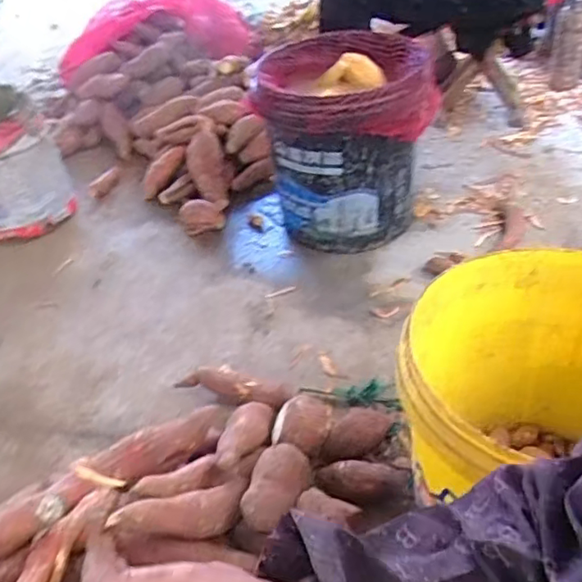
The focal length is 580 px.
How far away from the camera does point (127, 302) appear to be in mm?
1248

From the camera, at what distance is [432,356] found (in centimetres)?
72.1

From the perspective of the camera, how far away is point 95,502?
2.373 feet

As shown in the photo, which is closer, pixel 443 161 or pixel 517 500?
pixel 517 500

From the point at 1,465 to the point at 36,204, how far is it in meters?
0.704

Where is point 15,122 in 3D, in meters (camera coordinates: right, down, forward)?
(-0.617, -0.377, 1.291)

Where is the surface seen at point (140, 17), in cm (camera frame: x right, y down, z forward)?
(-51.5, -93.7, 197.8)

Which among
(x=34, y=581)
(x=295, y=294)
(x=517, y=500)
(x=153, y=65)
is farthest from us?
(x=153, y=65)

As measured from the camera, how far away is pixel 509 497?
32.1 centimetres

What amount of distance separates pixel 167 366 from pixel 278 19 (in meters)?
1.743

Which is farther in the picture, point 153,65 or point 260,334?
point 153,65

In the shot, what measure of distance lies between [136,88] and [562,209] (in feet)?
4.324

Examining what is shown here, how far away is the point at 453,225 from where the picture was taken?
1316mm

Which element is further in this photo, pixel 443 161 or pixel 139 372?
pixel 443 161

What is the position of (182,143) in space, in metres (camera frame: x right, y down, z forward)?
(-0.298, -0.406, 1.586)

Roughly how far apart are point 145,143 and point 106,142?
186 millimetres

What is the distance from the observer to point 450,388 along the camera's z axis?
2.535ft

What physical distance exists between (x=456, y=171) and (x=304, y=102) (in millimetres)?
591

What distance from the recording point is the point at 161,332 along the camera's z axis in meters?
1.146

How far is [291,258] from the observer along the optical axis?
1265 mm

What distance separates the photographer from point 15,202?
54.11 inches

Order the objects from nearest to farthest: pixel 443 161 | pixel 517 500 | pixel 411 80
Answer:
pixel 517 500
pixel 411 80
pixel 443 161

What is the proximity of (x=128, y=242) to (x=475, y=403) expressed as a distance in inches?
36.32
